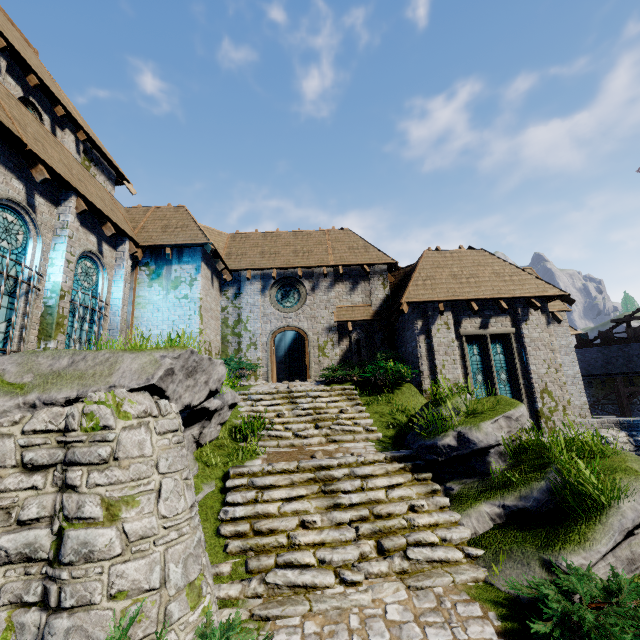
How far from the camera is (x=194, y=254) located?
46.2 ft

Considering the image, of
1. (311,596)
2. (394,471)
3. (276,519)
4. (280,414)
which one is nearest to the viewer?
(311,596)

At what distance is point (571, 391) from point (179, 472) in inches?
724

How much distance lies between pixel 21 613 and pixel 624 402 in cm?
3818

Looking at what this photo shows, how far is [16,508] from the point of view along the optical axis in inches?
151

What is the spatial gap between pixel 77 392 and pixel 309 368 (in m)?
11.9

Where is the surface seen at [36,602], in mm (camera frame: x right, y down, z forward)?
(-3172, 3161, 3580)

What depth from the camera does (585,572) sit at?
480 cm

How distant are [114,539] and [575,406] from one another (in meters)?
19.2

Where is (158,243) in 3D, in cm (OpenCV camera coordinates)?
(-687, -325, 1361)

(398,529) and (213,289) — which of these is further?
(213,289)

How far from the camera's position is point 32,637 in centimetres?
340

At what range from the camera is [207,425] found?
8500 mm

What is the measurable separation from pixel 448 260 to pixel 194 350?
1340cm

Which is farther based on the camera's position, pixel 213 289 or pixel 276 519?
pixel 213 289

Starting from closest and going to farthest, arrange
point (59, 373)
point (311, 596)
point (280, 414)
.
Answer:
point (59, 373) < point (311, 596) < point (280, 414)

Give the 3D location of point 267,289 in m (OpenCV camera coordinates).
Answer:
(-2.75, -1.60, 16.78)

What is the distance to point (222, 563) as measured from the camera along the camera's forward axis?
18.4ft

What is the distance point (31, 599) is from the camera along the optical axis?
3.52 m

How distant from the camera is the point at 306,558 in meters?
5.63

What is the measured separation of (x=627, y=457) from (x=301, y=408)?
840 centimetres

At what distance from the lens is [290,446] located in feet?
30.8

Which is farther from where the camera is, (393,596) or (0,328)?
(0,328)
